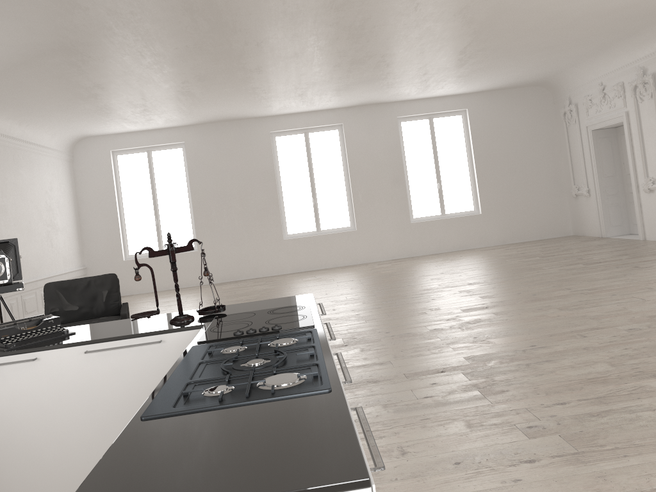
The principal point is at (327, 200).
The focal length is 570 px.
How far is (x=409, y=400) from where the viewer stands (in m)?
3.92

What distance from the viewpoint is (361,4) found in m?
6.89

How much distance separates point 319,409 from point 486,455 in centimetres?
194

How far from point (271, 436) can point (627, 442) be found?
2.44m

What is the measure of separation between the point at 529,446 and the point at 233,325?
1707 mm

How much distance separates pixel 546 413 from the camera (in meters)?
3.41

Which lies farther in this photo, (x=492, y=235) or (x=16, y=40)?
(x=492, y=235)

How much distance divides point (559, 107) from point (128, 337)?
13358 mm

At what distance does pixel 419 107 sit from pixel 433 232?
10.1ft

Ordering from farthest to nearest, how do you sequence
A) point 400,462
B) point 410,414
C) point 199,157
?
point 199,157 > point 410,414 > point 400,462

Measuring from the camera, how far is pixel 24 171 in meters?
10.8

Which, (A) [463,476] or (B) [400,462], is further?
(B) [400,462]

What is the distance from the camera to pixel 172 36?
23.5 ft

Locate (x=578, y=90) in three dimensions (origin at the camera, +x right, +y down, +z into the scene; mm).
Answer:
(5747, -2522, 12976)

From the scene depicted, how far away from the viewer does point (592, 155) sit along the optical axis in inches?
502

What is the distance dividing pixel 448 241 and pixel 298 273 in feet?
12.4

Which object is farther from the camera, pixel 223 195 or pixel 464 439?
pixel 223 195

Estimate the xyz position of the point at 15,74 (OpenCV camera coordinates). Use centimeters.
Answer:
(-437, -176, 791)

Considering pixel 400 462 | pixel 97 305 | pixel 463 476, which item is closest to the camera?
pixel 463 476

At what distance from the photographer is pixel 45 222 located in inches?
451

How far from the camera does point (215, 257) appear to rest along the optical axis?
1351 centimetres

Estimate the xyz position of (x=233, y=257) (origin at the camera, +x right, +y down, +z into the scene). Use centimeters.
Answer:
(-226, 137, 1354)

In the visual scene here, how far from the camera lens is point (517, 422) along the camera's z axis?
10.9ft
